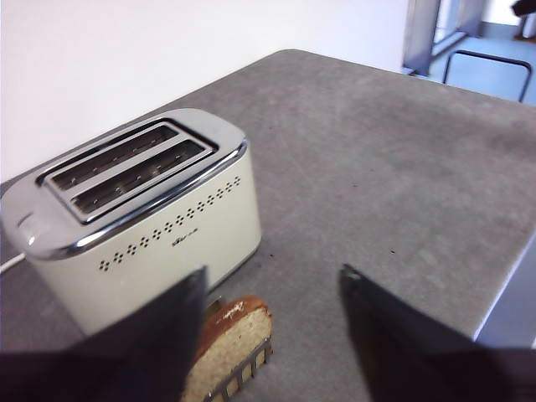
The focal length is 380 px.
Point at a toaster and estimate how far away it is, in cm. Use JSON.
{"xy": [142, 213], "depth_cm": 35.2}
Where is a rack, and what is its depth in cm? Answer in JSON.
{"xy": [243, 377], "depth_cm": 39.2}
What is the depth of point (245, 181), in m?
0.438
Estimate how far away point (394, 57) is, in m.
1.779
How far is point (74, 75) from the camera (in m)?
0.739
